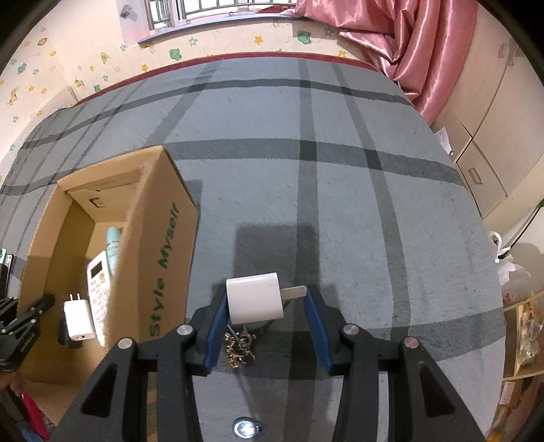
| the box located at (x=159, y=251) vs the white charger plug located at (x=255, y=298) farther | box |
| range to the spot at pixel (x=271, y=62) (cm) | 52.0 |
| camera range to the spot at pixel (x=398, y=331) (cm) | 18.5 |
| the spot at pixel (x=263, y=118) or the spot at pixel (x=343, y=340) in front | spot at pixel (x=343, y=340) |
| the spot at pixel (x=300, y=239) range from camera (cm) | 24.7 |
